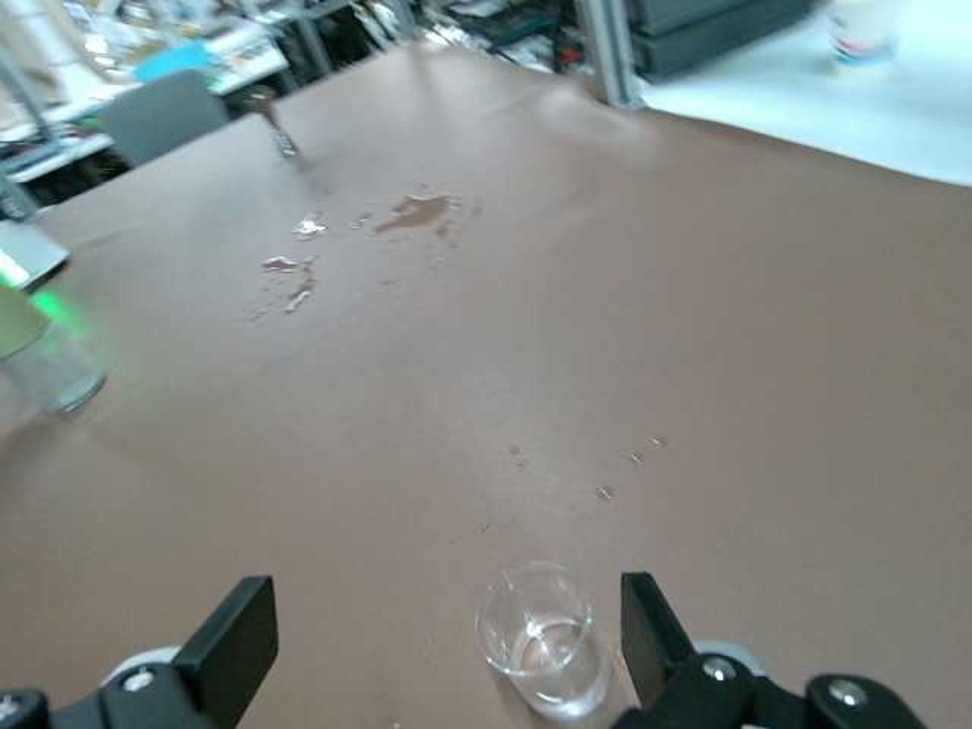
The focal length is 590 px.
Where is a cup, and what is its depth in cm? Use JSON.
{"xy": [535, 618], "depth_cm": 30.5}
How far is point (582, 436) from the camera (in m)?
0.387
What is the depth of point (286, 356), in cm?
59.3
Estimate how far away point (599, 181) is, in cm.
65.2
